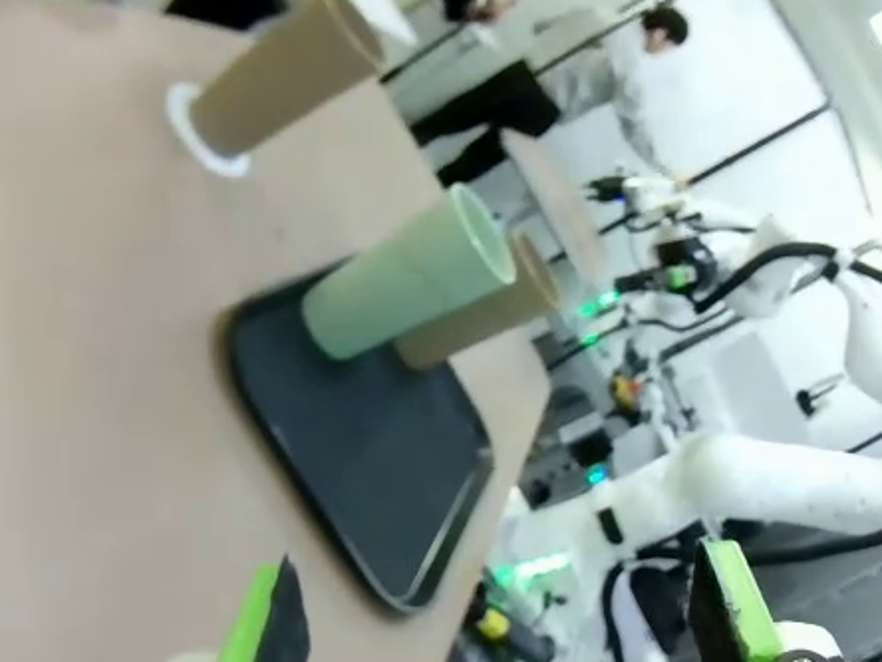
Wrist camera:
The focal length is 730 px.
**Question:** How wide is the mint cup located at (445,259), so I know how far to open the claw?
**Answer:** 6.9 centimeters.

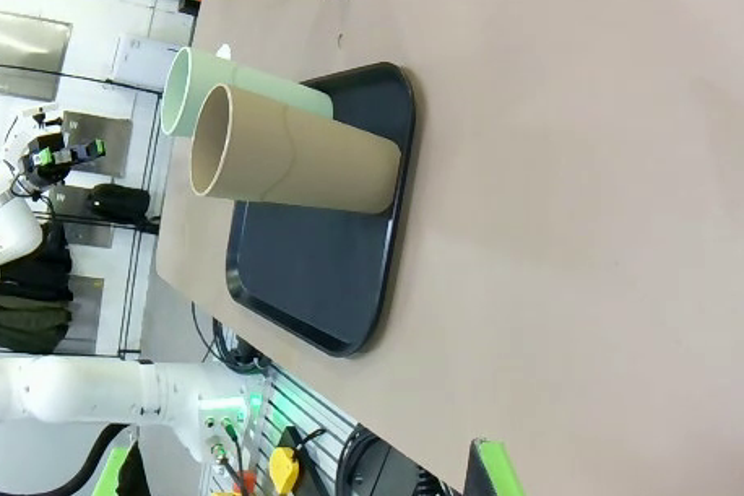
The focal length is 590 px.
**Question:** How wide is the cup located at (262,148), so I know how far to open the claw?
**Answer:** 7.1 centimeters.

